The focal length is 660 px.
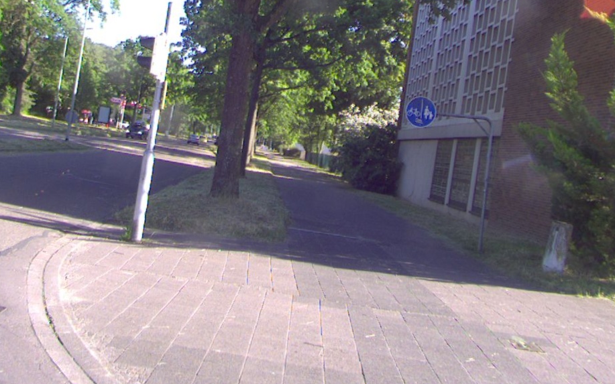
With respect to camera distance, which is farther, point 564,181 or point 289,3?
point 289,3

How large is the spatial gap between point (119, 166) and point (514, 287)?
1825 cm

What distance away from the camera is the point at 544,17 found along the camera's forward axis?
1710 cm

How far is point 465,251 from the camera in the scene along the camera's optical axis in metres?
14.0

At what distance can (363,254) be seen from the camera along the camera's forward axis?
11450mm

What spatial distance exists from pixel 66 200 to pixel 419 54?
2237cm

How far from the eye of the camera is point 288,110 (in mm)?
65638

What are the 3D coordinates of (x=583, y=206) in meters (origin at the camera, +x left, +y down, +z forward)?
(-4.58, 0.21, 11.65)

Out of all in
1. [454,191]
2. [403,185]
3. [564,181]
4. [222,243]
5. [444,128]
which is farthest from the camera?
[403,185]

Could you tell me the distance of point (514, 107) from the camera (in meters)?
18.4

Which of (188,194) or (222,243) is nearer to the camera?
(222,243)

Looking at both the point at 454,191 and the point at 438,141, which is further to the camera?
the point at 438,141

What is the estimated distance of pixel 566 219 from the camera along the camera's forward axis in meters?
12.6

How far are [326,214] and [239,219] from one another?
568cm

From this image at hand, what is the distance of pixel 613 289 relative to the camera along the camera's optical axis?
1054 cm

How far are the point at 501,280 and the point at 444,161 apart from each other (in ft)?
48.9

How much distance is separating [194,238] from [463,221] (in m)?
12.8

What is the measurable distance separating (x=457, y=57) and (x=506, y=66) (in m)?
5.24

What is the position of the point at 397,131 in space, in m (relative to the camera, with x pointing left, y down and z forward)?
(-4.48, -3.03, 34.02)

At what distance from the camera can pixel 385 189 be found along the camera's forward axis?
1265 inches

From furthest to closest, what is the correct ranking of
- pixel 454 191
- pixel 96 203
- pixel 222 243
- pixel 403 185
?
pixel 403 185, pixel 454 191, pixel 96 203, pixel 222 243

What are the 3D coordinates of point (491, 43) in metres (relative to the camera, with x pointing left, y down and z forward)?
(-5.91, -4.67, 21.73)

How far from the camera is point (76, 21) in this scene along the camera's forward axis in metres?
68.0
